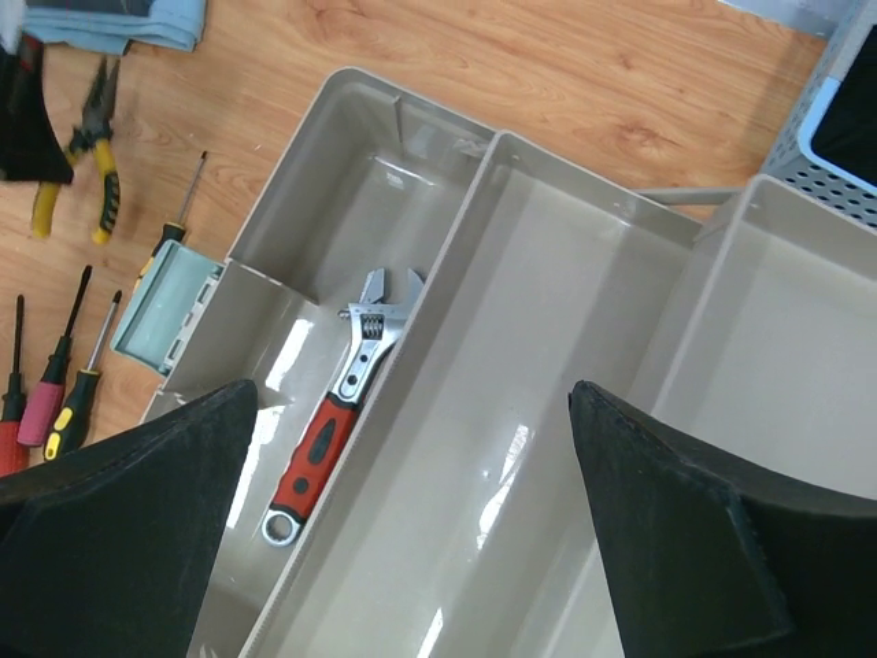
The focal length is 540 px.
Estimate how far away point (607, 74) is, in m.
0.488
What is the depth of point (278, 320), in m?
0.464
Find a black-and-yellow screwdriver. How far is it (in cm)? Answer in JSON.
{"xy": [69, 435], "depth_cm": 44.6}
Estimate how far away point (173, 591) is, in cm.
10.3
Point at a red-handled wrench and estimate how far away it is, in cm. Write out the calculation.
Location: (376, 321)
Edge pixels: (263, 535), (386, 294)
Size in pixels = √((386 - 263)² + (535 - 294)²) = 271 px
True size ≈ 22.7 cm
Depth = focal length × true size / size in pixels = 540 × 22.7 / 271 = 45.2 cm
